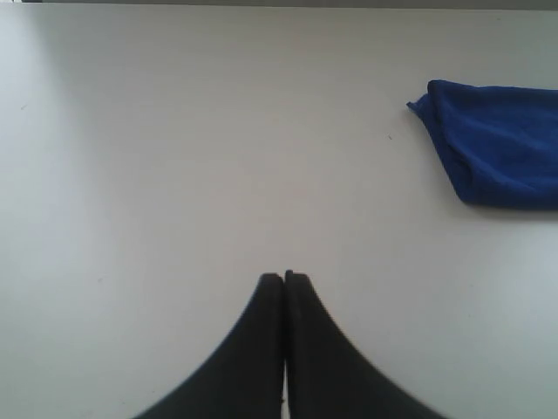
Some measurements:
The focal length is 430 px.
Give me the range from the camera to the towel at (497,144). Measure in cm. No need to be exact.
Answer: 38 cm
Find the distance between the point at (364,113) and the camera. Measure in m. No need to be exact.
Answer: 0.44 m
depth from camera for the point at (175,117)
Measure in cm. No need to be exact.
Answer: 42 cm
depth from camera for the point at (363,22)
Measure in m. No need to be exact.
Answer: 0.63 m
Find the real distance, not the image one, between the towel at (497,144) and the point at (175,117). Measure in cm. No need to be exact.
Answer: 30 cm
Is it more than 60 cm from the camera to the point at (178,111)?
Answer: No
